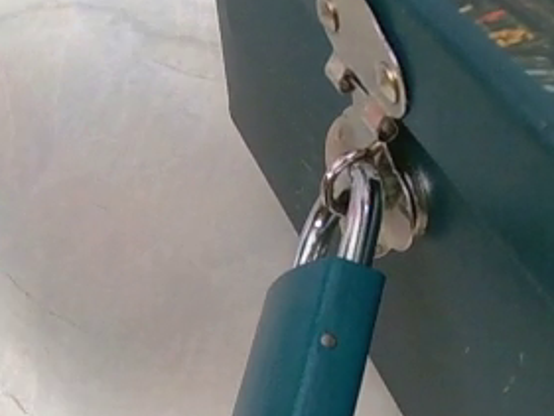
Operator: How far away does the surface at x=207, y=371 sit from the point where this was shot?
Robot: approximately 18.8 cm
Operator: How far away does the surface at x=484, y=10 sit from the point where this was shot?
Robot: approximately 7.8 cm
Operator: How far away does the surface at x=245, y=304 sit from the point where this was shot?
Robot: approximately 19.7 cm
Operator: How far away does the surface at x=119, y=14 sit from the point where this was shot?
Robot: approximately 30.1 cm
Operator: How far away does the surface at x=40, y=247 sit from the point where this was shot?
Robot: approximately 23.5 cm
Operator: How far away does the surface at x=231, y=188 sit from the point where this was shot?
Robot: approximately 22.4 cm
